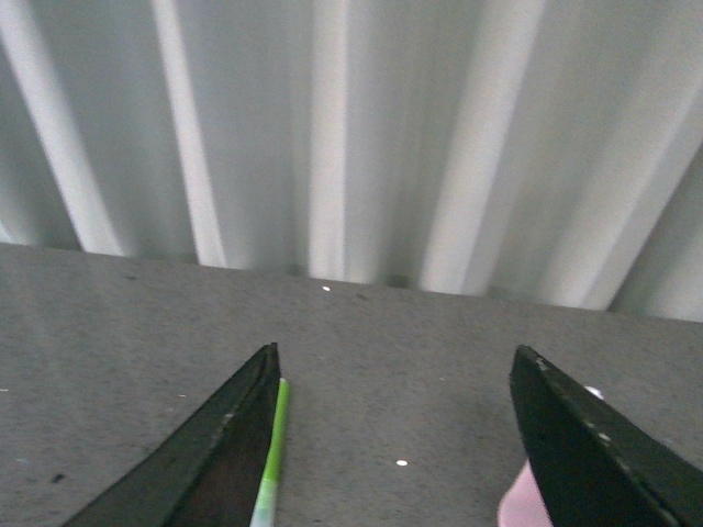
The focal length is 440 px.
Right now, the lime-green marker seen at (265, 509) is 27.6 cm from the gripper tips.
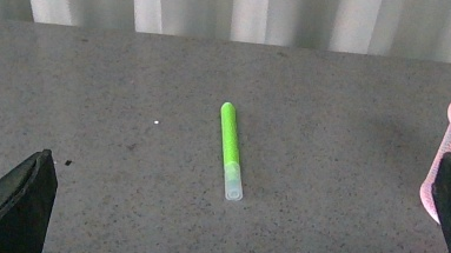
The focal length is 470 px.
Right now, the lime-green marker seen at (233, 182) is 34.4 cm from the gripper tips.
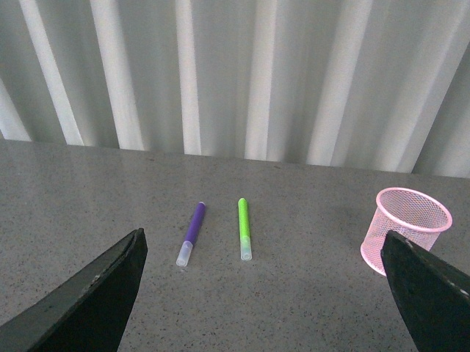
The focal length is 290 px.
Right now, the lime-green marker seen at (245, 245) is 34.0 cm from the gripper tips.
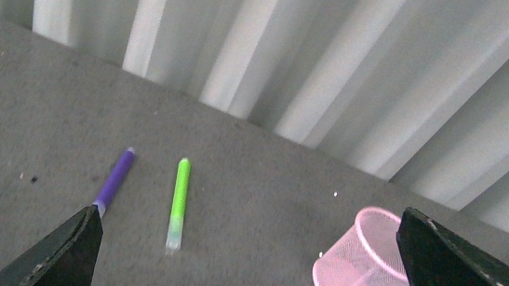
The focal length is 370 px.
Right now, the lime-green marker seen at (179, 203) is 33.0 cm from the gripper tips.
